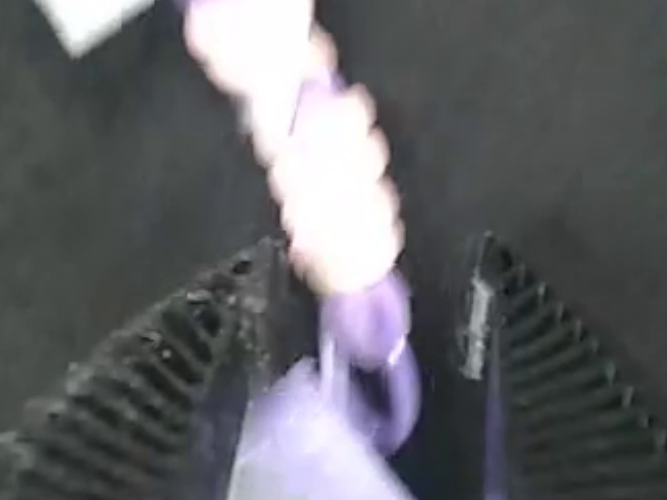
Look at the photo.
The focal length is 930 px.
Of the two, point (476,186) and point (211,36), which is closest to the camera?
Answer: Point (211,36)
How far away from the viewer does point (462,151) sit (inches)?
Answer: 5.7 in
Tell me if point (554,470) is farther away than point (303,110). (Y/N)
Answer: N
